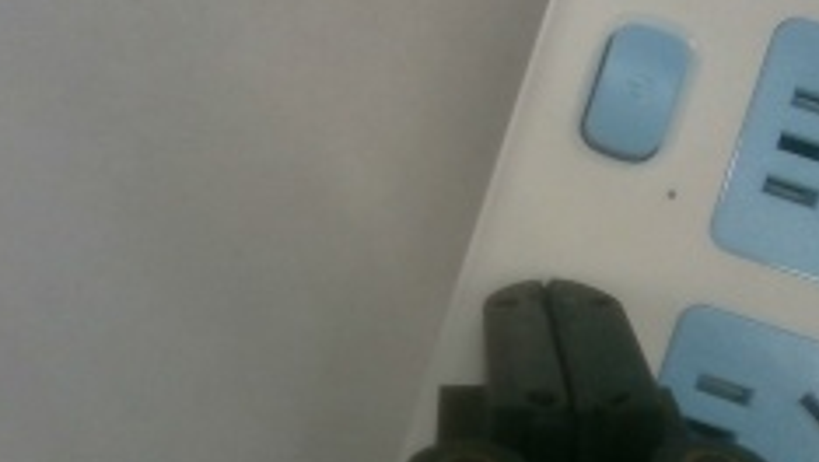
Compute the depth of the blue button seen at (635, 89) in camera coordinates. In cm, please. 10.5 cm
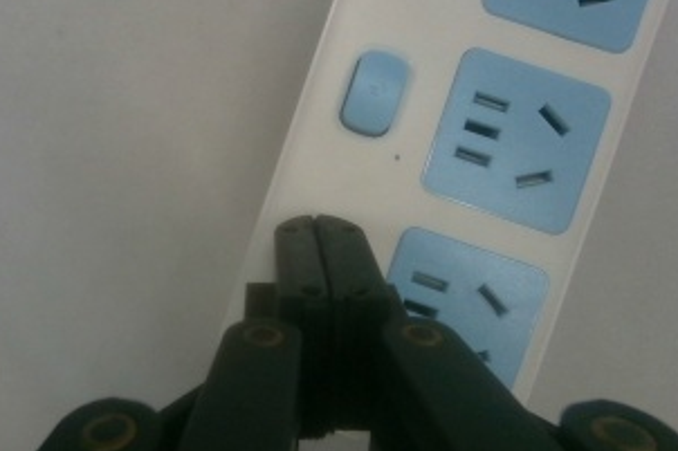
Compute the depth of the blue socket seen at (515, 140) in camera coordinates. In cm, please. 10.7 cm
